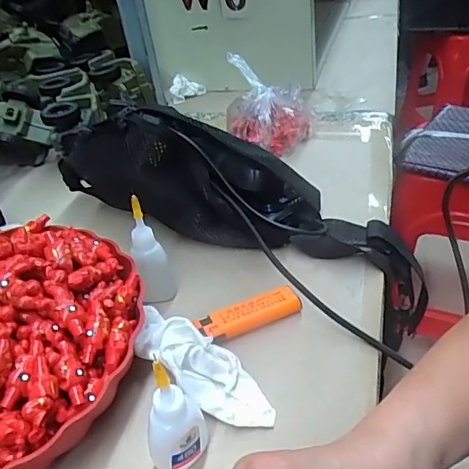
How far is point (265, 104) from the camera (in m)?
0.565
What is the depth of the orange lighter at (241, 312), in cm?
36.7
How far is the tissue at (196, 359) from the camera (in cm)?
32.7
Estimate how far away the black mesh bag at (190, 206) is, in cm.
46.0
